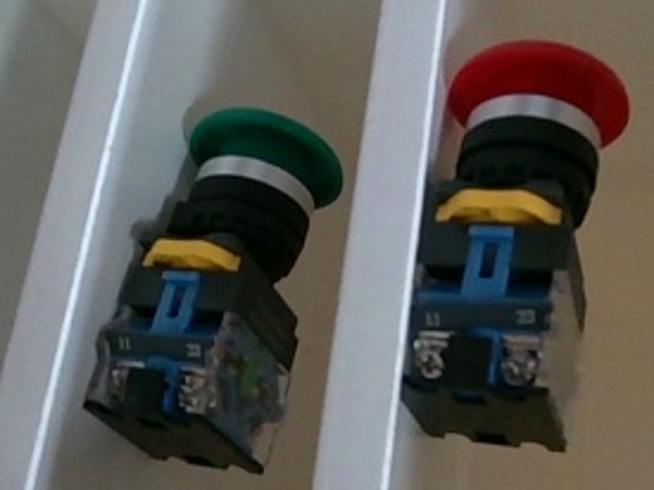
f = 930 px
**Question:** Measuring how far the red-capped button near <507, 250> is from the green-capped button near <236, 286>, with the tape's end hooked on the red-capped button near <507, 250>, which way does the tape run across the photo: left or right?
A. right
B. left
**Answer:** B

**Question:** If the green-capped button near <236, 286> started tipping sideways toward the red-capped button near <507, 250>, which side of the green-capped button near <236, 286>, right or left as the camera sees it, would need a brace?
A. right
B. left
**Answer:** A

